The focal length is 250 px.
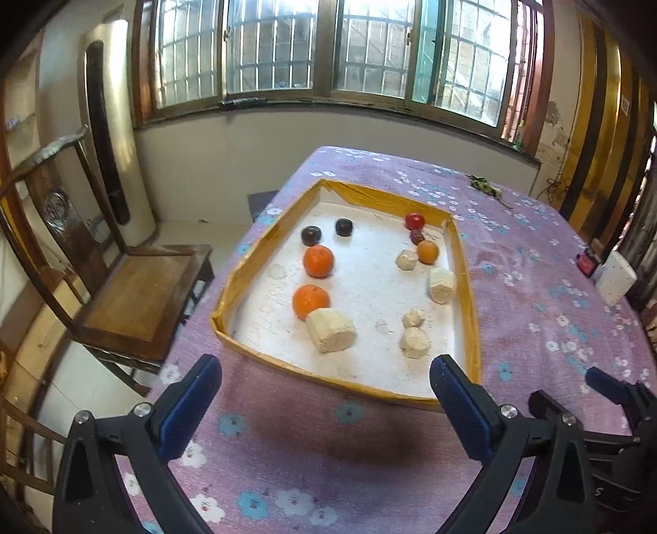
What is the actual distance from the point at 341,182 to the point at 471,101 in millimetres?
1443

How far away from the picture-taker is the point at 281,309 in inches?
9.68

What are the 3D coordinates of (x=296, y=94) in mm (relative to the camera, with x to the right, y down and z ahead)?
(-161, -1095, 1162)

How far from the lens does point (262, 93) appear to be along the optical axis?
46.25 inches

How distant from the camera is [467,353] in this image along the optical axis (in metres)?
0.201

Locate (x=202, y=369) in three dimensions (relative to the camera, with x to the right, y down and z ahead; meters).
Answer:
(-0.049, 0.035, 0.090)

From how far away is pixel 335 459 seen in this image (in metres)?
0.155

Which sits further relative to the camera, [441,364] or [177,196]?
[177,196]

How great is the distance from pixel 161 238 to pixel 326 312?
187.0 centimetres

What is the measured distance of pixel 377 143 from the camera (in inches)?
47.40

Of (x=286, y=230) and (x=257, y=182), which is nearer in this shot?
(x=286, y=230)

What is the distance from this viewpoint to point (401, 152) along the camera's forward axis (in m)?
1.213

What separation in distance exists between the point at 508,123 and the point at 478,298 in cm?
157.2

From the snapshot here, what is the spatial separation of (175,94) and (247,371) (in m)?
2.070

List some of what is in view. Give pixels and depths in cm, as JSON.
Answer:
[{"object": "tray", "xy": [472, 311], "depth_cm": 22.0}]

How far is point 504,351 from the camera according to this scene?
0.227m

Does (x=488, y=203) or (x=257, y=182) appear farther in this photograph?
(x=257, y=182)

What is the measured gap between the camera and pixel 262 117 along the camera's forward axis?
3.847 ft
